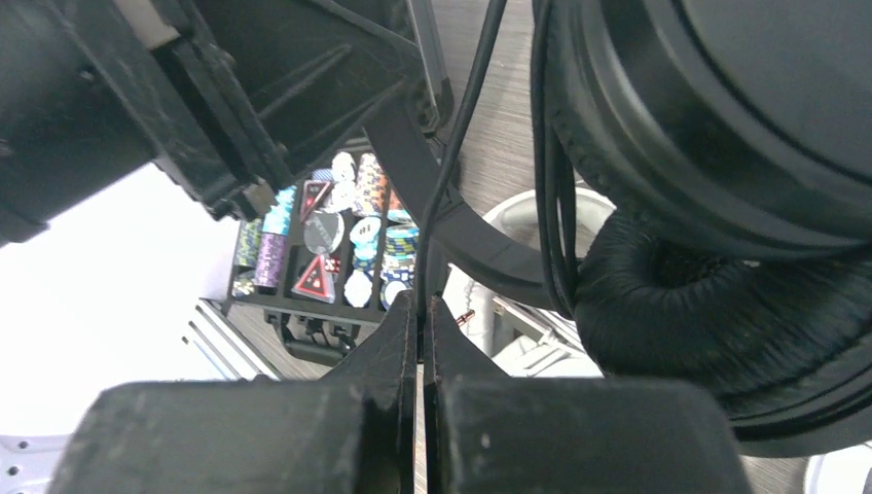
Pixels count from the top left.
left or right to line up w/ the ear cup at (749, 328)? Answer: Right.
